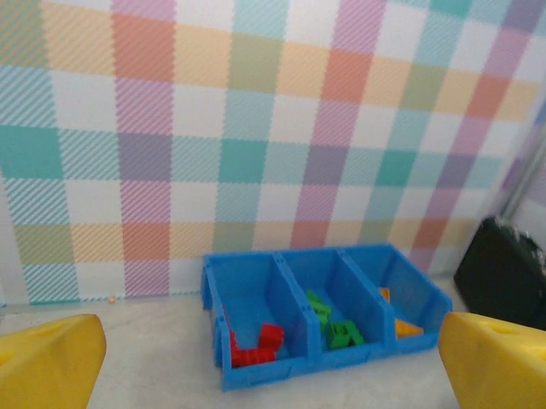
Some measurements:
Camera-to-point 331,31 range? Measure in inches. 22.5
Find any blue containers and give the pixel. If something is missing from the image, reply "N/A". 256,375
